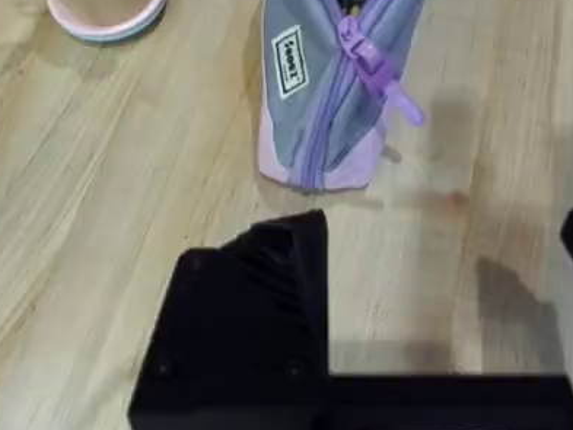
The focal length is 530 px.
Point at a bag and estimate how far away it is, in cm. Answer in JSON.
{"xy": [334, 56], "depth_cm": 25.8}
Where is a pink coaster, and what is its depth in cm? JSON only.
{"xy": [91, 34], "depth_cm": 35.0}
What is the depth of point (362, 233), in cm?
31.5
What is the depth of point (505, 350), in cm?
29.1
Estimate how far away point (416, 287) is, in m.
0.304
